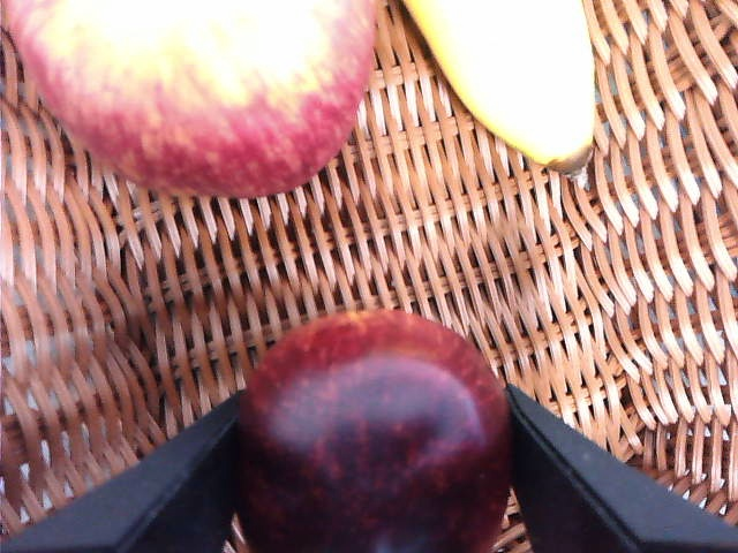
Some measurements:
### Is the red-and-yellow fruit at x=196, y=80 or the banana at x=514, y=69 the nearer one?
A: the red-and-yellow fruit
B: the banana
A: the red-and-yellow fruit

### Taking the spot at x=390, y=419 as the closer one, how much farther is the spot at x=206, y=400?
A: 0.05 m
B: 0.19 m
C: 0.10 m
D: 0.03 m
A: 0.05 m

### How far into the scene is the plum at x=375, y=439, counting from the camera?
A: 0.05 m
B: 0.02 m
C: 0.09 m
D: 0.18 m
C: 0.09 m

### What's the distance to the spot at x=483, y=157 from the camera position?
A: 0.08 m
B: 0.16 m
B: 0.16 m

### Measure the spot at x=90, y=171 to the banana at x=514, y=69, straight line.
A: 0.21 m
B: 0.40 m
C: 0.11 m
C: 0.11 m

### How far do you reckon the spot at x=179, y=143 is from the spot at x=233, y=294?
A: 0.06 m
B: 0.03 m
A: 0.06 m

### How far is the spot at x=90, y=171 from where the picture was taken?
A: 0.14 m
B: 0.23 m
A: 0.14 m

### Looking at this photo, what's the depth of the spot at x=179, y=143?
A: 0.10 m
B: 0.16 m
A: 0.10 m

